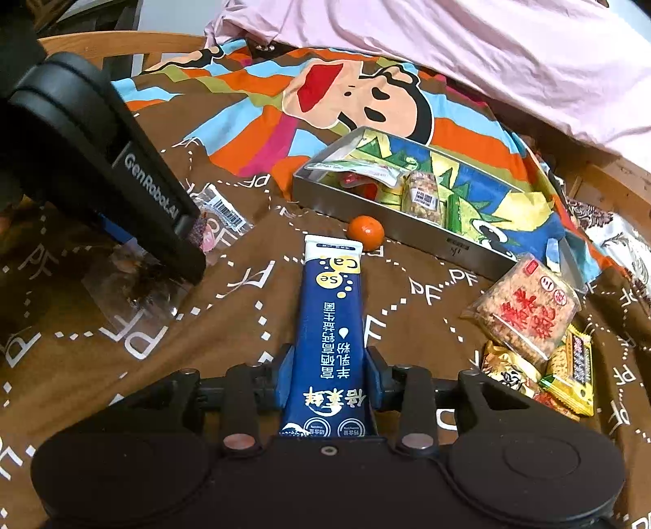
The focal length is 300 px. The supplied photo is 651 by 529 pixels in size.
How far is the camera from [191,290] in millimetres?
159

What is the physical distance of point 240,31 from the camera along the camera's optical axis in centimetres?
59.5

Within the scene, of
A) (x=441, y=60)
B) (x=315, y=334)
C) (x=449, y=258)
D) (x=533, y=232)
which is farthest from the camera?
(x=441, y=60)

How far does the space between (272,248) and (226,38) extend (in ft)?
2.603

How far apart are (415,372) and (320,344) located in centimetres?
5.5

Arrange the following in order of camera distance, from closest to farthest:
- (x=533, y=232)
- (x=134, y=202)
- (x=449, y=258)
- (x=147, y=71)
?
(x=134, y=202), (x=449, y=258), (x=533, y=232), (x=147, y=71)

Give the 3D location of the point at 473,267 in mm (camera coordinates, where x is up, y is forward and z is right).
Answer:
(13, 286, 146)

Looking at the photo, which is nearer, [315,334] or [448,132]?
[315,334]

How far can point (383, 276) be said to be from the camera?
0.776 feet

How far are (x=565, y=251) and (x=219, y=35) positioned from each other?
928 mm

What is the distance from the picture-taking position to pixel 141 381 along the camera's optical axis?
0.357ft

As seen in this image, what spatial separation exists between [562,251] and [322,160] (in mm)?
351

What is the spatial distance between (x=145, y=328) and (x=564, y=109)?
35.17 inches

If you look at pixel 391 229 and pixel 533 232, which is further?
pixel 533 232

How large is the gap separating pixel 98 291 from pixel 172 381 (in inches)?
4.00

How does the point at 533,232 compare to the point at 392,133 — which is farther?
the point at 392,133

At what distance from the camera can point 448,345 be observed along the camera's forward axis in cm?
19.6

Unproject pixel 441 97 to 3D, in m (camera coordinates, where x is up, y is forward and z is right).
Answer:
(0.403, 0.551, 0.246)

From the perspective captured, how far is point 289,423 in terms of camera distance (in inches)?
4.29

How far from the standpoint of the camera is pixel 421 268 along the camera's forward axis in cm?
26.5

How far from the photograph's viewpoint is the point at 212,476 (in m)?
0.044

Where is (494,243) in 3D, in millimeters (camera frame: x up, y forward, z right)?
(47, 345, 210)

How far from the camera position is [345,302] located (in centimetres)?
16.1
